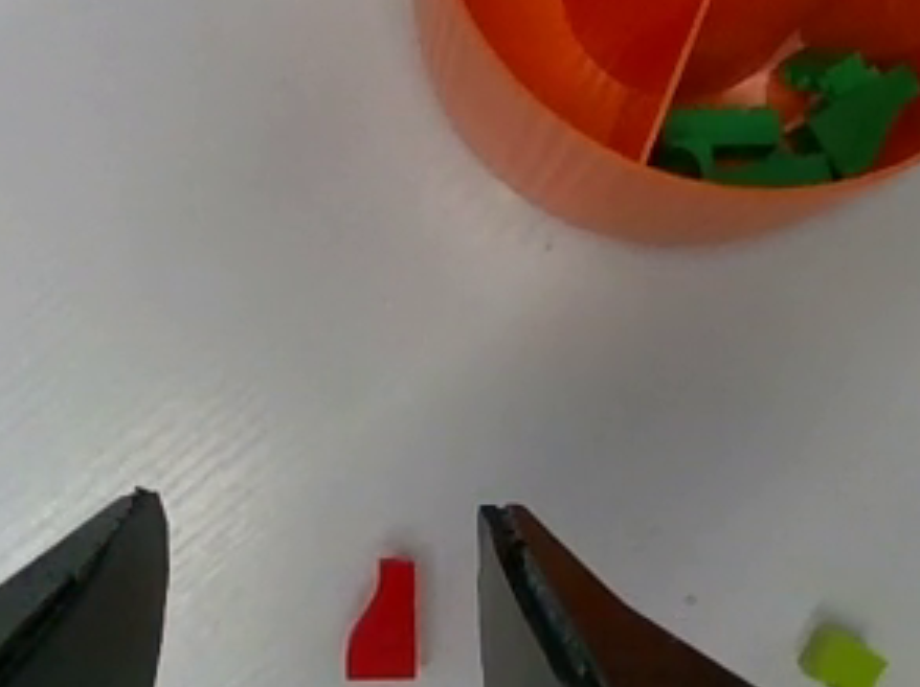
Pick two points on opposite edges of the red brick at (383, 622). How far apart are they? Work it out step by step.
True size: about 3.4 cm
Edge pixels: (383, 556), (383, 682)
Size in pixels = 682 - 556 = 126 px
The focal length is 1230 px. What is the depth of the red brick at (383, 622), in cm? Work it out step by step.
Depth = focal length * true size / size in pixels = 1230 * 3.4 / 126 = 33.2 cm
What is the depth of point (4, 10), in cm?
36.0
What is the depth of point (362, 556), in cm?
35.0
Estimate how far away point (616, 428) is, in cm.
35.5
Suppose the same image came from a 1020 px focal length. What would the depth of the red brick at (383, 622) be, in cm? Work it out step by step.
Depth = focal length * true size / size in pixels = 1020 * 3.4 / 126 = 27.5 cm
